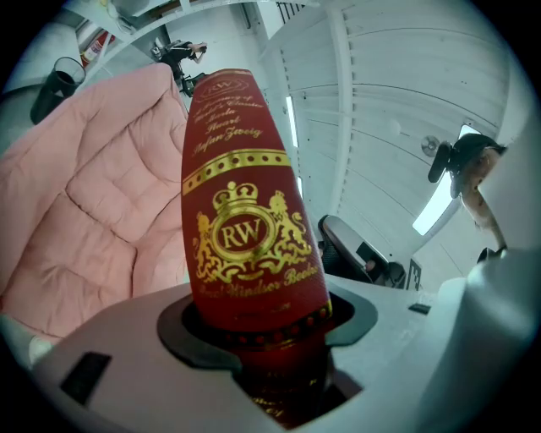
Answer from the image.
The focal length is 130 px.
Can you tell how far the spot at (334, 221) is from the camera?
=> Around 15.3cm.
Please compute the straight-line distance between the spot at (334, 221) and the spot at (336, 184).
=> It comes to 275.0cm.
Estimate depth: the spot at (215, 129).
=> The spot at (215, 129) sits about 7.7cm away.
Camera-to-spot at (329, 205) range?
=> The camera is 306.5cm from the spot at (329, 205).
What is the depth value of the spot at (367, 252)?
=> The depth is 13.1cm.
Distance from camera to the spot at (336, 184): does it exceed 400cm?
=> No
